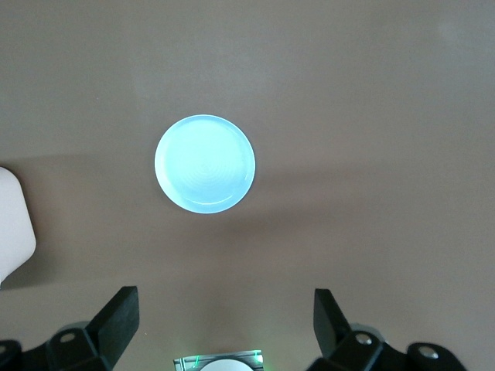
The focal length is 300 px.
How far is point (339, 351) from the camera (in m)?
0.101
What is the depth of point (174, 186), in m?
0.573
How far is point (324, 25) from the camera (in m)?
0.525
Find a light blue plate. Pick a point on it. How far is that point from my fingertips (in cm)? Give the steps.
Where the fingertips would meet: pixel (229, 295), depth ≈ 16.4 cm
Light blue plate: pixel (205, 154), depth ≈ 56.6 cm
Ahead = object depth − fingertip depth = 56.6 − 16.4 = 40.2 cm
Right of the fingertips ≈ -7.2 cm
Down from the fingertips ≈ -12.0 cm
Total distance = √(ahead² + right² + down²) = √(40.2² + (-7.2)² + (-12.0)²) = 42.6 cm
